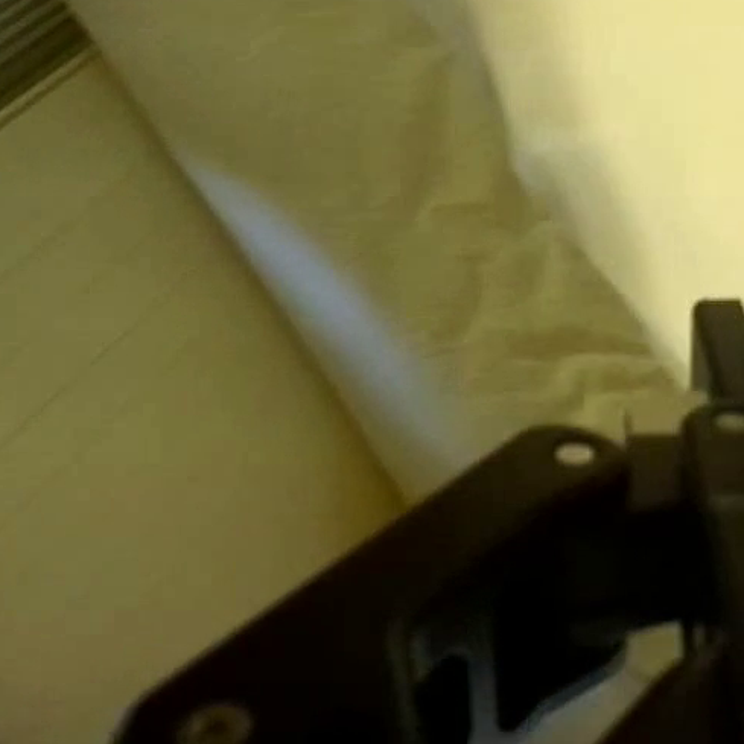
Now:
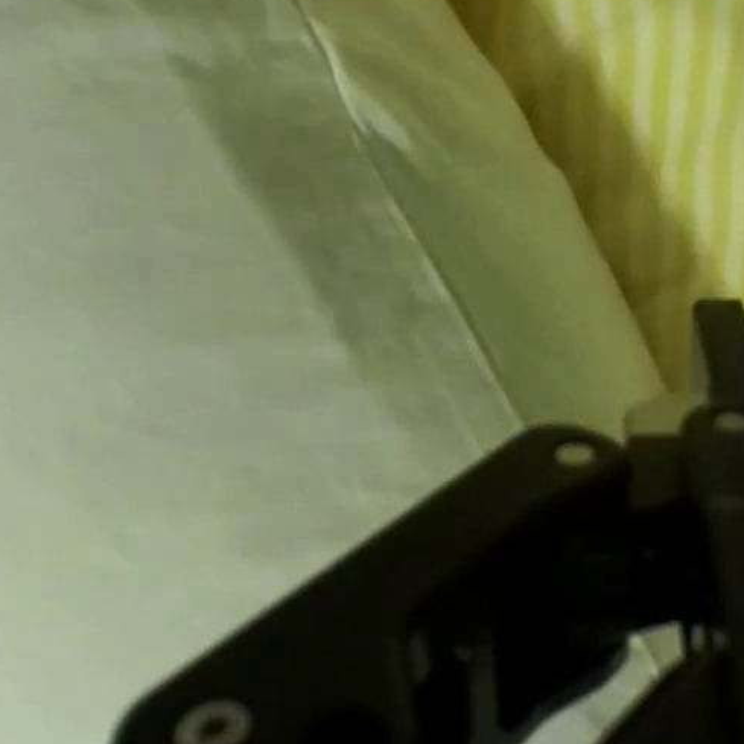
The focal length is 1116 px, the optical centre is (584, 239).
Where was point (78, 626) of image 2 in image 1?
out of view
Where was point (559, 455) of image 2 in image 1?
on the gripper
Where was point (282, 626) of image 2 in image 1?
on the gripper
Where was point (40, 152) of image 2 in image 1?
out of view
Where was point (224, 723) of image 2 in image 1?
on the gripper
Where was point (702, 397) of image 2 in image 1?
on the gripper
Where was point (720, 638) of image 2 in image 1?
on the gripper
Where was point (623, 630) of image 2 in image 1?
on the gripper
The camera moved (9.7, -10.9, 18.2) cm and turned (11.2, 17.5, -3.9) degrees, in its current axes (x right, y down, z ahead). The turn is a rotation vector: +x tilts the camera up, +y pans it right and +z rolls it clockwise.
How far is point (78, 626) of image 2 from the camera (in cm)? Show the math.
In image 1: out of view, so can't triangulate
Depth by eye: about 16.0 cm
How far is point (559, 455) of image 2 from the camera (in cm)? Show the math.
In image 1: it moves with the camera, so can't triangulate
Depth by eye: about 11.9 cm
